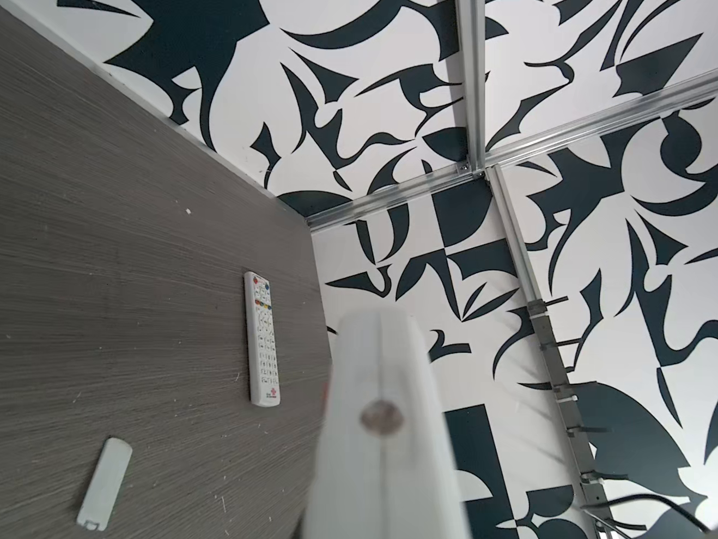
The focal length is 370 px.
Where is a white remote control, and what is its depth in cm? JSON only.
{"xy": [259, 296], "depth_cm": 55.4}
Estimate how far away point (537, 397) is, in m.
0.743
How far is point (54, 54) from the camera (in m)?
0.347
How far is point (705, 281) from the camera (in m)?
0.700
